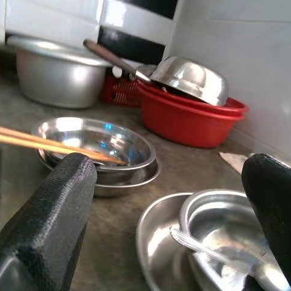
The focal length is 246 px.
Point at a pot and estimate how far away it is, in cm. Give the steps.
Pixel: (58, 72)
Endpoints: (16, 67), (104, 80)
Size in pixels = sqrt((104 - 16)**2 + (80 - 67)**2) = 89 px
Actual size ~ 19.1 cm
Distance from the camera = focal length * actual size / size in pixels = 246 * 19.1 / 89 = 52.8 cm
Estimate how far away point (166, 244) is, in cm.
23.4
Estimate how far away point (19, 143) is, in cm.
22.6
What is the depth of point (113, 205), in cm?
28.2
